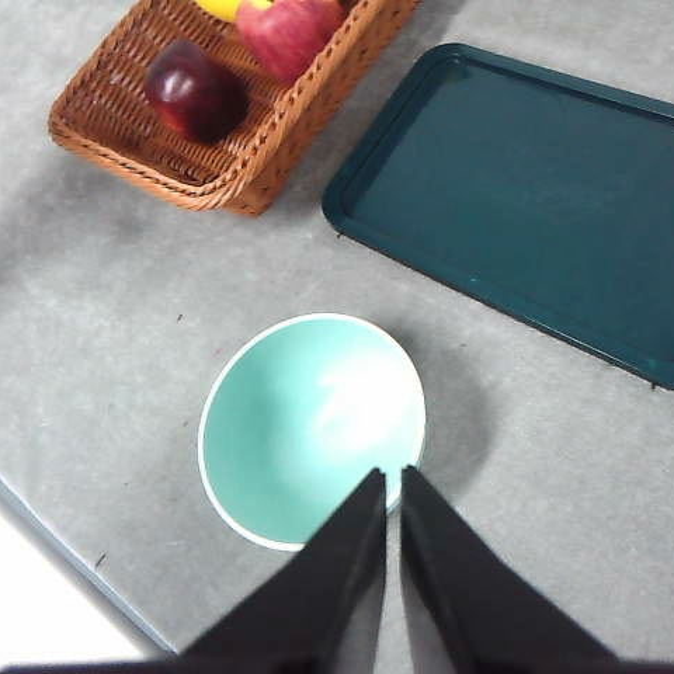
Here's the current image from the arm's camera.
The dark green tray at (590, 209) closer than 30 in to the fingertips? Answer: yes
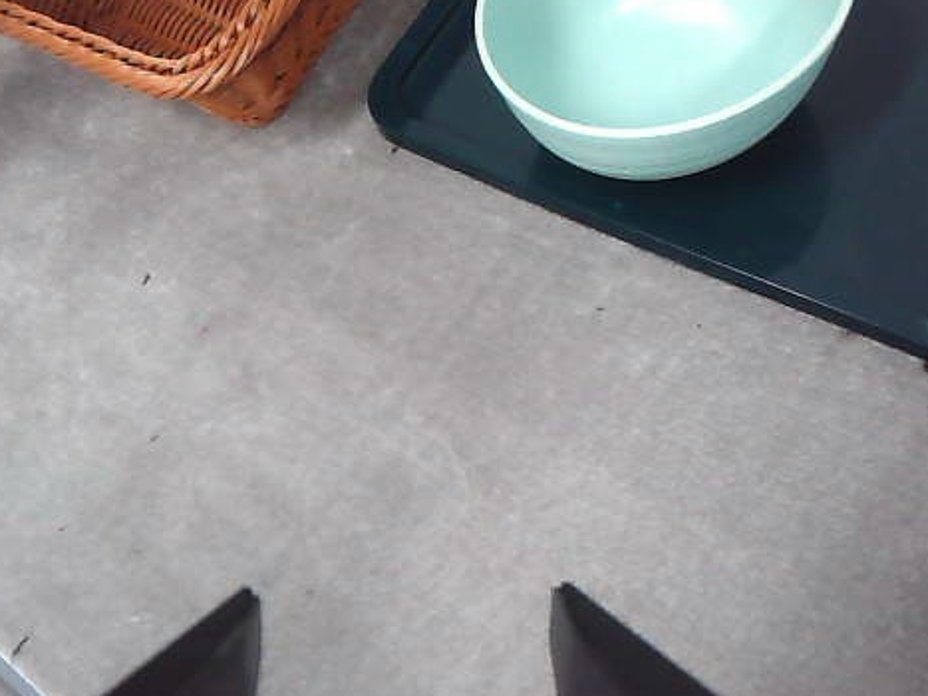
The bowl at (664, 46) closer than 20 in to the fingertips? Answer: yes
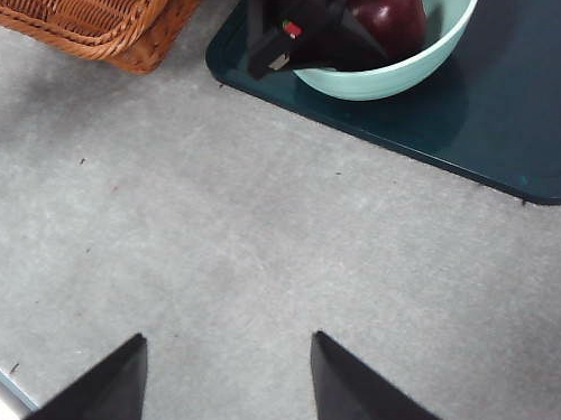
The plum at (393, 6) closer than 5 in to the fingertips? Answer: no
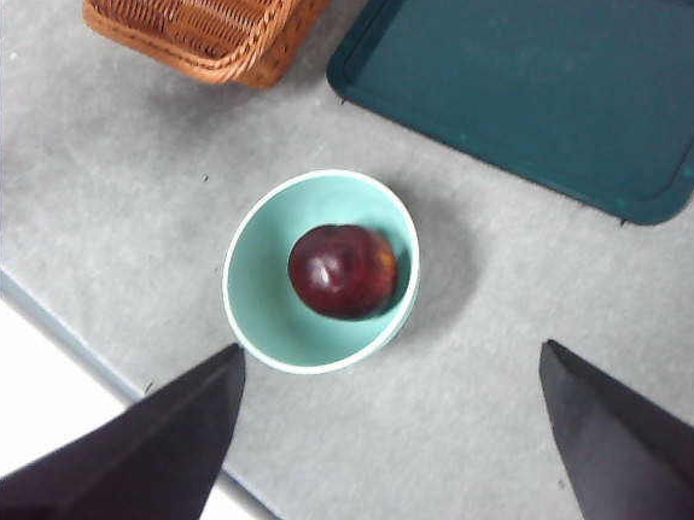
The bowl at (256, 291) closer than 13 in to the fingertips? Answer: yes
